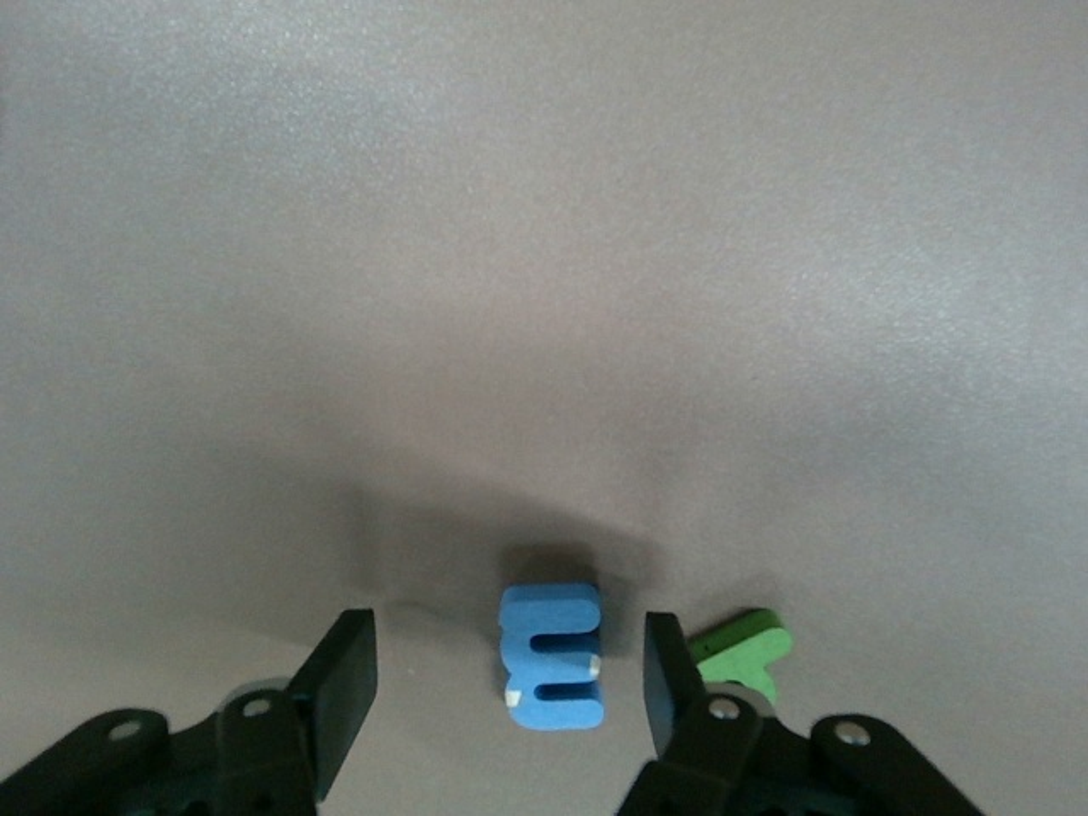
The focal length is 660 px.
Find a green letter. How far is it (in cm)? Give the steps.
Position in the image: (745, 655)
Opposite edges: (698, 634), (781, 659)
Apparent size = √((781 − 698)² + (659 − 634)²) = 87 px
Actual size ≈ 2.0 cm
Distance = focal length × actual size / apparent size = 660 × 2.0 / 87 = 15.2 cm
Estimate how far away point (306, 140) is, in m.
0.135
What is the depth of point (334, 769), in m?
0.128
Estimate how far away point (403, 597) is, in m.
0.162
